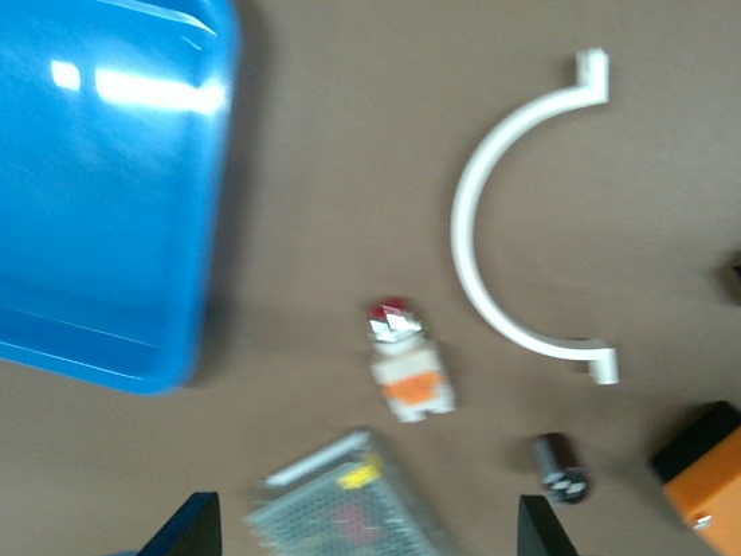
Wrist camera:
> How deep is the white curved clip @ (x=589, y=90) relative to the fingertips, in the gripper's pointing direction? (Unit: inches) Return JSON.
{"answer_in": 5.4}
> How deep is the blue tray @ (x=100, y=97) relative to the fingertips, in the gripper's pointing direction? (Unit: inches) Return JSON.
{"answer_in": 6.9}
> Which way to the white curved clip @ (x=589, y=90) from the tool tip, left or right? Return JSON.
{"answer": "right"}
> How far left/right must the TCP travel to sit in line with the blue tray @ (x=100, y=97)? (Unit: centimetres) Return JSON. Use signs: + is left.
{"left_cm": 17.9}
